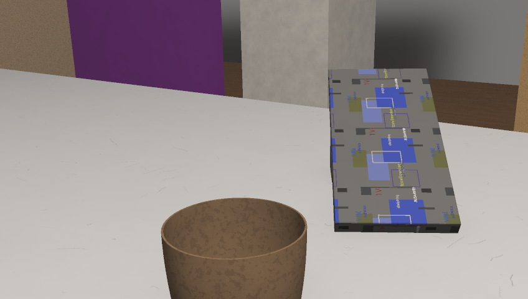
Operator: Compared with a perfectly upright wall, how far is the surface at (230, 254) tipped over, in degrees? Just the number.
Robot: 7
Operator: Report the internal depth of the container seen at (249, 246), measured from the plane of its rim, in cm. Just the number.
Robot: 4.2
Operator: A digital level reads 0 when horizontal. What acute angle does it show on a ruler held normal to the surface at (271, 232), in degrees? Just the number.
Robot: 4
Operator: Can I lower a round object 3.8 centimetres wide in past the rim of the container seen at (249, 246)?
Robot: yes
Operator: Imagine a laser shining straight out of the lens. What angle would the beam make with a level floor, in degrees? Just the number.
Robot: 17
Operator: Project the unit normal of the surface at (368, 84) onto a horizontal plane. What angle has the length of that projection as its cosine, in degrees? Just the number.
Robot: 59
